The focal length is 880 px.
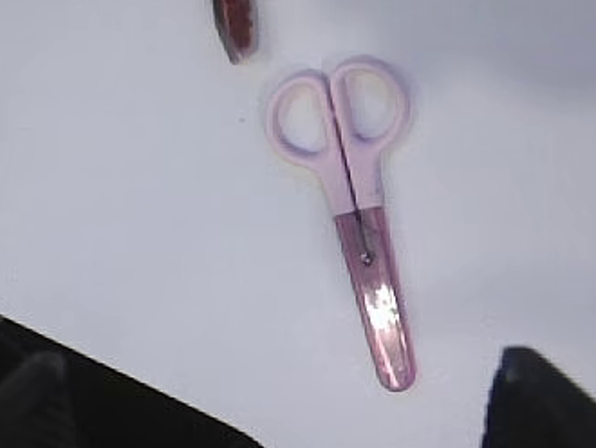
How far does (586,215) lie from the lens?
31.2cm

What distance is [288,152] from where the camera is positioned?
1.074ft

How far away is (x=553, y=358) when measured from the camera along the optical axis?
320mm

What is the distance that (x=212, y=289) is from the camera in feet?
1.13

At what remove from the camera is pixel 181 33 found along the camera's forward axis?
335 millimetres

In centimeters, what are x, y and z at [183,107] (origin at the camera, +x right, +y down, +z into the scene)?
(-4.4, -4.5, 33.8)

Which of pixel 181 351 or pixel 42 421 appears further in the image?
pixel 181 351

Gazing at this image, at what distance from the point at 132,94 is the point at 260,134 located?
54mm

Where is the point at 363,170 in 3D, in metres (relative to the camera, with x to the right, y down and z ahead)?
(0.024, -0.019, 0.322)

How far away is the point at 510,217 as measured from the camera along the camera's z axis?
31.7cm

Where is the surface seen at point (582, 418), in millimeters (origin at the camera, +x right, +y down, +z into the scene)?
(31, 21, 98)

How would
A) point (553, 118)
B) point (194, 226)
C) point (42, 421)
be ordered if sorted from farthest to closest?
point (194, 226)
point (553, 118)
point (42, 421)

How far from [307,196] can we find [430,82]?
0.06 m

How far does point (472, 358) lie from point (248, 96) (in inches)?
5.01

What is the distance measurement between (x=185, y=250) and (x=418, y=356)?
3.84 inches

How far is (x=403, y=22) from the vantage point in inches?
12.49

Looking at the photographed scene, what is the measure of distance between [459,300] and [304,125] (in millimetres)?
86

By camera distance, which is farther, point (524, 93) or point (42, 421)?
point (524, 93)

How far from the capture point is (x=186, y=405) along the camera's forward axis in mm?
358

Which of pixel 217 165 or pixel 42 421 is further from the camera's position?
pixel 217 165

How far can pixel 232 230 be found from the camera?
34.0 cm

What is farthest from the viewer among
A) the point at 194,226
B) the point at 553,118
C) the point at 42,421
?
the point at 194,226

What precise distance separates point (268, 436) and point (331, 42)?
0.500 ft
